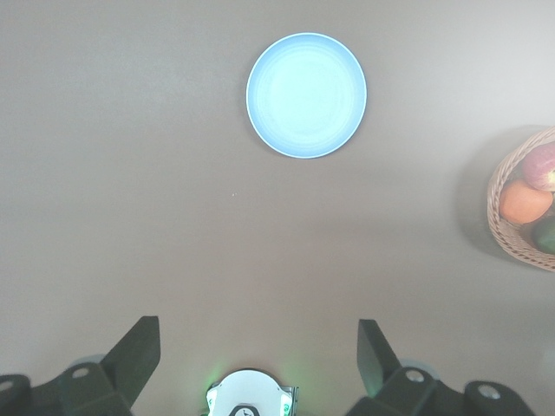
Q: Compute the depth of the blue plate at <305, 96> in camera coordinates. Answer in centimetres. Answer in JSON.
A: {"value_cm": 57.0}
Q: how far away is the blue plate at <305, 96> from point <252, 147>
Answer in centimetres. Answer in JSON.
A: {"value_cm": 12.7}
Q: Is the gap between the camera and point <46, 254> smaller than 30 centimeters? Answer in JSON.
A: {"value": false}
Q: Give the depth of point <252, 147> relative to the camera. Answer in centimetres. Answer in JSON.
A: {"value_cm": 60.2}
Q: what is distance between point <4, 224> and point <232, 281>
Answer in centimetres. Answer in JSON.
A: {"value_cm": 46.1}
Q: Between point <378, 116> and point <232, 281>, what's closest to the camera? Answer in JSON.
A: {"value": "point <378, 116>"}
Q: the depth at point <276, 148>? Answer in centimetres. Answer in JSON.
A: {"value_cm": 58.2}
